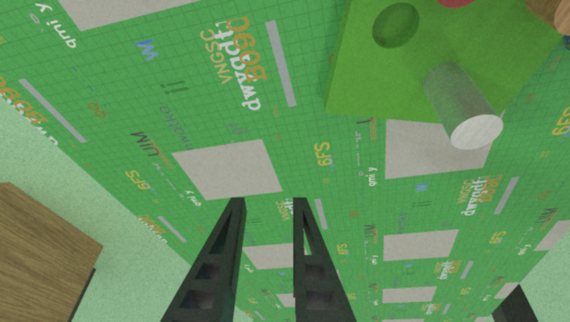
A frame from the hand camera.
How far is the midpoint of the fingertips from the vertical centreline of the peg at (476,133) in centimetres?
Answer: 10.4
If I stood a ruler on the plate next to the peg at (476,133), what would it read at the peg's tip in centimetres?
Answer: 5.1
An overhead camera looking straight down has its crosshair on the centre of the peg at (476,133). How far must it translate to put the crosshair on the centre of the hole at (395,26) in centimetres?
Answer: 5.0
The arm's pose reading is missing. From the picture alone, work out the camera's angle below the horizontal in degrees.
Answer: 43
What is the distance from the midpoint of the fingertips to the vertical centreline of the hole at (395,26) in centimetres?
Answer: 7.3
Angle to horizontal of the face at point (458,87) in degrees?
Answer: 90
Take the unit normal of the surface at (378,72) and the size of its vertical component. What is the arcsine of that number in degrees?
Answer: 90
